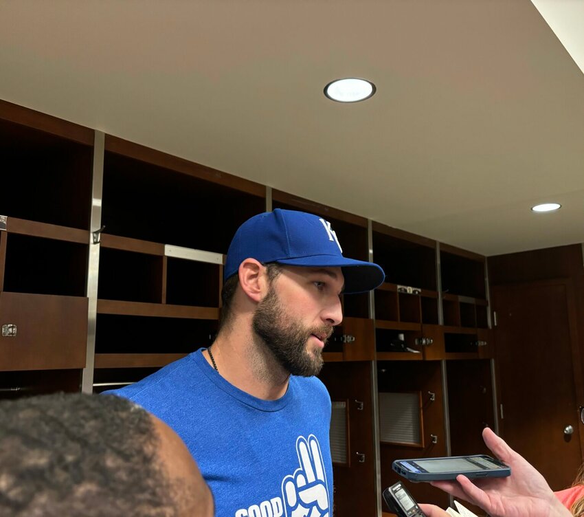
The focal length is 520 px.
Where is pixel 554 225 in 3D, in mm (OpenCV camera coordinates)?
(1428, -178, 2826)

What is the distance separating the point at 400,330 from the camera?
2.85m

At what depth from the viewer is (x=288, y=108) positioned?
1417mm

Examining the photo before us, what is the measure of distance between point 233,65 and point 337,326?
1.44m

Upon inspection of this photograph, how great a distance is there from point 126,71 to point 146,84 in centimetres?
7

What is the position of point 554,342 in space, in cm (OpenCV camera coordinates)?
(164, 52, 324)

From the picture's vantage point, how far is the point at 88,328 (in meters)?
1.44

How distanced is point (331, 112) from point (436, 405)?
2165 mm

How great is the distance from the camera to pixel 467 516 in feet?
5.81

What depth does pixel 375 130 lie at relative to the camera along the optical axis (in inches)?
61.4

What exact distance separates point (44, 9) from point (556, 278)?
10.6ft

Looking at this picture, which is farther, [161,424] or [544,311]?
[544,311]

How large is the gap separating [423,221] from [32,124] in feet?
6.14

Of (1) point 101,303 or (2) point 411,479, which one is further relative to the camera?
(1) point 101,303

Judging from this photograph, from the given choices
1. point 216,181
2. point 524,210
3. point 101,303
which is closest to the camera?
point 101,303

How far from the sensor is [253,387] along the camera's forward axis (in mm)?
961

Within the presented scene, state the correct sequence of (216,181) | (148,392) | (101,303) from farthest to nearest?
(216,181), (101,303), (148,392)

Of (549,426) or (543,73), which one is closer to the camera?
(543,73)

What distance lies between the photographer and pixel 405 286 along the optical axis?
9.87 feet

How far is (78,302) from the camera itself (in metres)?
1.42

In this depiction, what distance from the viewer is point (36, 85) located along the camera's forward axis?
50.6 inches

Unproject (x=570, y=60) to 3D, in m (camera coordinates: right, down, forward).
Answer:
(0.63, -0.45, 1.18)

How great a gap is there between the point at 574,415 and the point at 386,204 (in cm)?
188
